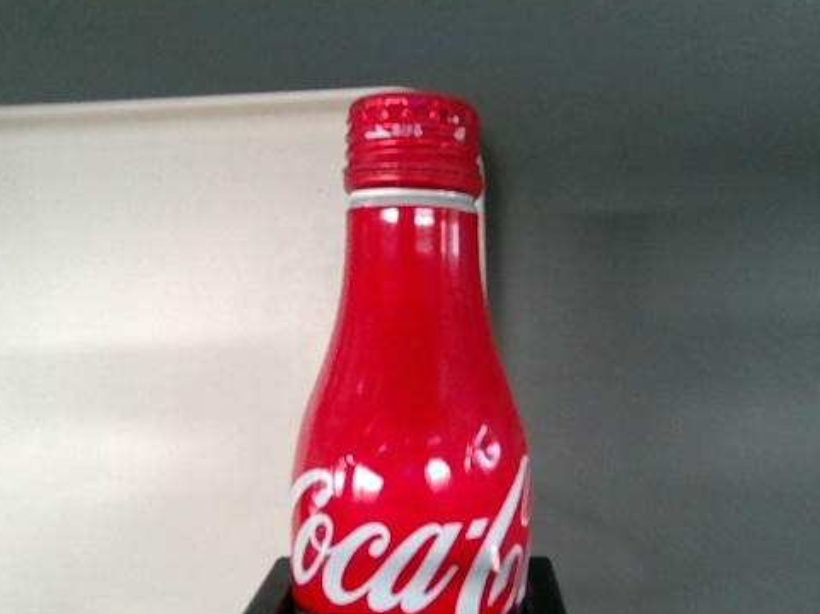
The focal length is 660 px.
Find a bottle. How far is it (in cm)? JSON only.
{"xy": [410, 492], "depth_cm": 11.8}
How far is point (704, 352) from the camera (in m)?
0.261
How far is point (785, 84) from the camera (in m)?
0.245
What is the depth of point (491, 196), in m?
0.257
